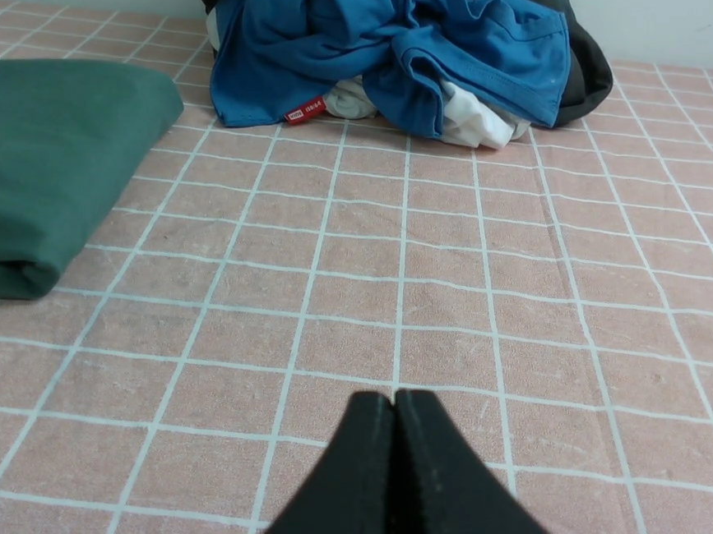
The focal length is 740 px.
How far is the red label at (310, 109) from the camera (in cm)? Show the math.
Physical span ≈ 3.0 cm
Edges: (288, 121), (324, 103)
Apparent span = √((324 - 288)² + (121 - 103)²) = 40 px
Distance = focal length × physical span / apparent span = 740 × 3.0 / 40 = 55.5 cm
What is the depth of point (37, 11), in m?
0.712
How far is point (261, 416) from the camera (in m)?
0.314
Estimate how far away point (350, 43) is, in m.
0.524
